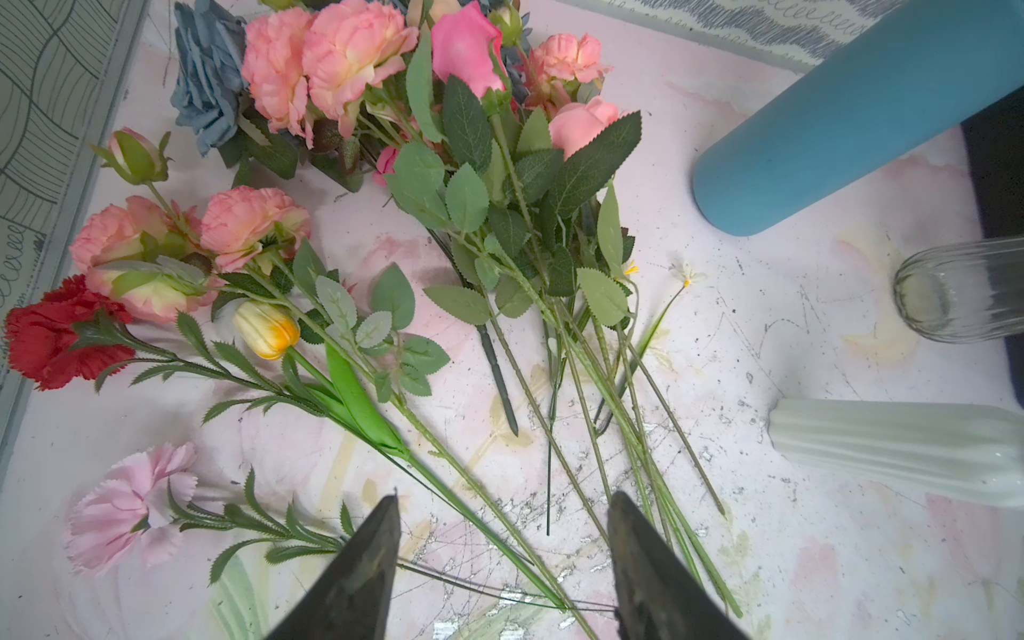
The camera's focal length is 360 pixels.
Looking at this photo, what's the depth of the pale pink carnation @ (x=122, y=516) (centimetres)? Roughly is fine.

Somewhere near 21 centimetres.

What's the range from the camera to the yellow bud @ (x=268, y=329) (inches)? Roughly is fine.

10 inches from the camera.

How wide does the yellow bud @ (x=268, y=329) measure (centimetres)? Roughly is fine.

The yellow bud @ (x=268, y=329): about 4 centimetres.

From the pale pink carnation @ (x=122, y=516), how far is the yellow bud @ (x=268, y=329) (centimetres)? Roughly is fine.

Close to 12 centimetres.

